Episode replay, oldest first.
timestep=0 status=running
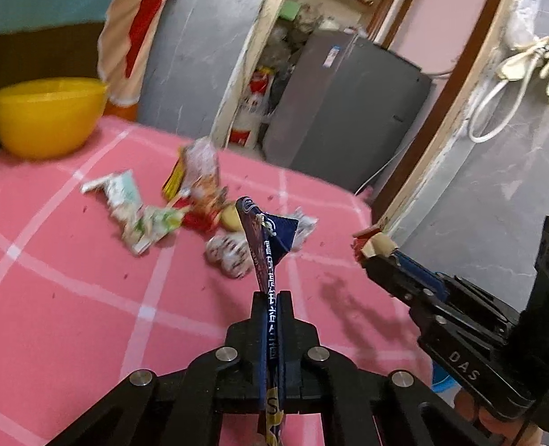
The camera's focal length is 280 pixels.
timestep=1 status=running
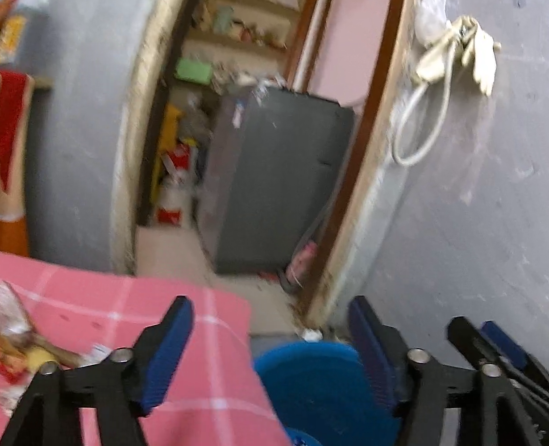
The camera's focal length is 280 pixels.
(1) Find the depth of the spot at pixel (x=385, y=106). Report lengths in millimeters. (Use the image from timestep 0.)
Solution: I'd say 1061 mm.
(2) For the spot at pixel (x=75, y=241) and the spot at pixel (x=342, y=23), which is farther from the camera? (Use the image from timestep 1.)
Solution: Looks like the spot at pixel (x=342, y=23).
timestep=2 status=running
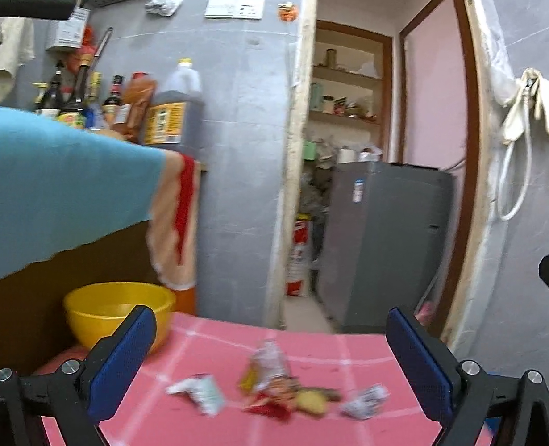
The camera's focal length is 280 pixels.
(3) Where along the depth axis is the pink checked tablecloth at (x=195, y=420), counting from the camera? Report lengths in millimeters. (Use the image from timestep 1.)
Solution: I'd estimate 158 mm.
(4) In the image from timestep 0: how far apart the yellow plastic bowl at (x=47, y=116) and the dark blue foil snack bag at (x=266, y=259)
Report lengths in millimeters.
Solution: ~248 mm
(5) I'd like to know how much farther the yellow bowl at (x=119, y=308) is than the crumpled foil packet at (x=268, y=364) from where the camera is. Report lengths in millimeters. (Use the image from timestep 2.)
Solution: 68 mm, approximately.
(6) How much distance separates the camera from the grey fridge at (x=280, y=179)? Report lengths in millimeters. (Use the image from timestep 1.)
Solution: I'd say 1108 mm.
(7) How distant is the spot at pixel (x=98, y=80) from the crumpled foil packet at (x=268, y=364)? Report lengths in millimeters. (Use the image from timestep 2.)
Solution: roughly 827 mm
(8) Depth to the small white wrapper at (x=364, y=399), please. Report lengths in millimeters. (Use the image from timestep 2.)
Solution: It's 227 mm away.
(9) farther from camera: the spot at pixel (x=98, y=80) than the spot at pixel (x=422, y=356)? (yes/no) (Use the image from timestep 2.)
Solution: yes
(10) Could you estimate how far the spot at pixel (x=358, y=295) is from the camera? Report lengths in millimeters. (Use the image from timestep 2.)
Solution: About 1151 mm.
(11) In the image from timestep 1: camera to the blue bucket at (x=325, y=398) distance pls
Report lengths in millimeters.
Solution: About 409 mm.
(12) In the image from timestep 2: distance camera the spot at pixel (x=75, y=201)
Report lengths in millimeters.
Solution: Roughly 196 mm.
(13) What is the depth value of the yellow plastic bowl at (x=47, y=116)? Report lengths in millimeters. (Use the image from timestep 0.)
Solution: Roughly 178 mm from the viewpoint.
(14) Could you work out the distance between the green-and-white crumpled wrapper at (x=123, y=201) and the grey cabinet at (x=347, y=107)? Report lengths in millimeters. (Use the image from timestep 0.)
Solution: Around 1052 mm.
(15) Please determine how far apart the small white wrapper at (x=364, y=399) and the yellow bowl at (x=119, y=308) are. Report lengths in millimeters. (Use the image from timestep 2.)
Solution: It's about 323 mm.
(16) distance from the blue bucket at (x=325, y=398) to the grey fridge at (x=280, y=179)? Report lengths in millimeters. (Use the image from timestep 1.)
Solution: Just about 855 mm.
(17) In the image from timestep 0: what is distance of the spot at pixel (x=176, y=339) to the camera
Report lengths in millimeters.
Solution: I'd say 154 mm.
